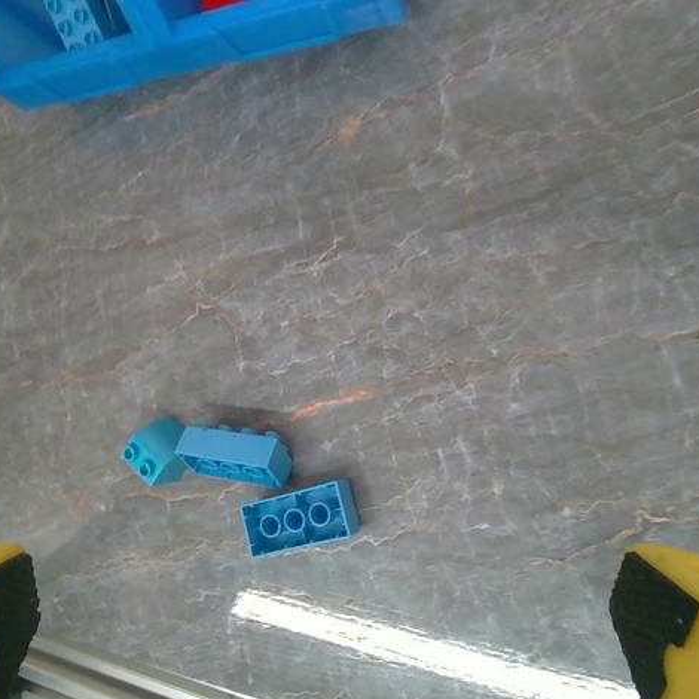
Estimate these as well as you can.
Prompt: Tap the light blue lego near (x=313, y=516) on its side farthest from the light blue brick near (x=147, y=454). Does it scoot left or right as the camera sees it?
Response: left

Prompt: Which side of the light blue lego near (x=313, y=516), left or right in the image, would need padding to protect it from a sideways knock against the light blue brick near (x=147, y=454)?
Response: left

